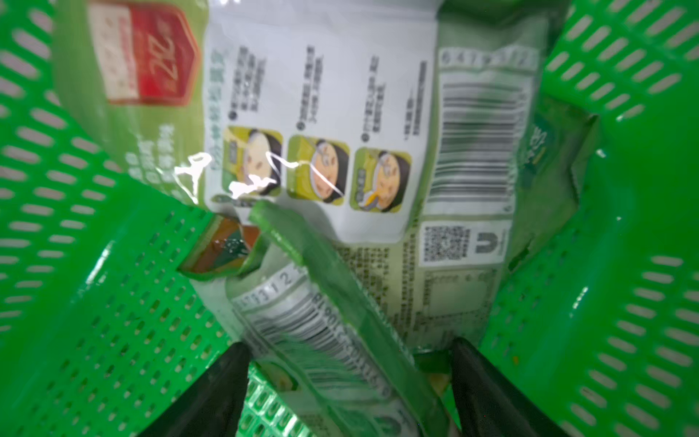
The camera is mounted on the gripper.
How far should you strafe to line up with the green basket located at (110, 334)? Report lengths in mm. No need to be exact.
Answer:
left by 125
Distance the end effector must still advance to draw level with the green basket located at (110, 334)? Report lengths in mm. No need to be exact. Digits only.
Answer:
25
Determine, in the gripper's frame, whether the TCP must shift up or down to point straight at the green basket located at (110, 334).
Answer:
down
